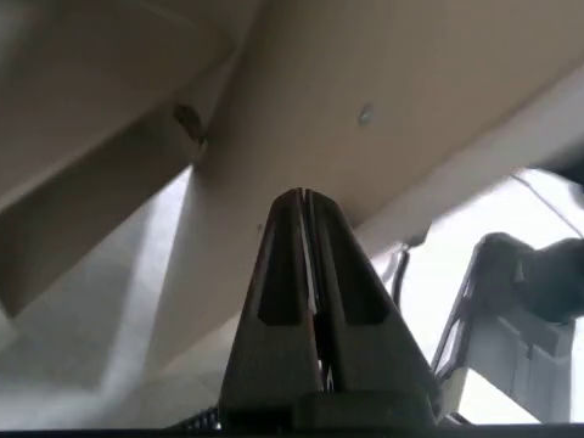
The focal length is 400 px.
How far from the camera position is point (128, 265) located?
71.9cm

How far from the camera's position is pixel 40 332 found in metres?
0.602

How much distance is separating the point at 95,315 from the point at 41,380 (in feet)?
0.395

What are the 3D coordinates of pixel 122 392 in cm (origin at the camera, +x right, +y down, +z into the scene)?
(-27.7, 28.3, 63.0)

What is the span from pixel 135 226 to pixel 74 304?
0.183m

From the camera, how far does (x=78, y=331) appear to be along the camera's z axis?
63.1 centimetres

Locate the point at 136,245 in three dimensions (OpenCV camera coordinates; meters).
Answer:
(-0.296, 0.050, 0.743)

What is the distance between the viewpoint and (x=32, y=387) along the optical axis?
0.569 meters

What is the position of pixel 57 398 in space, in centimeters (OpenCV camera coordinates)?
(-35.7, 27.4, 58.2)

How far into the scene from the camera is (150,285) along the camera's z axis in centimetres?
72.4

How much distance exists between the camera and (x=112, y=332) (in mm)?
658

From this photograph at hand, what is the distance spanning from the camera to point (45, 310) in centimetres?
62.0

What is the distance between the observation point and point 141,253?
2.432 feet

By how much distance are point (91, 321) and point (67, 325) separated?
37 mm

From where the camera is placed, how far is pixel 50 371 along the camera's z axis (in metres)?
0.588
